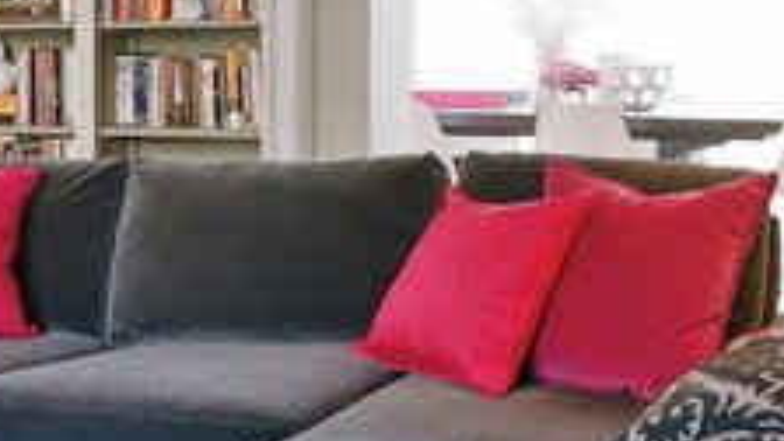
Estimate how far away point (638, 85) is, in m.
7.20
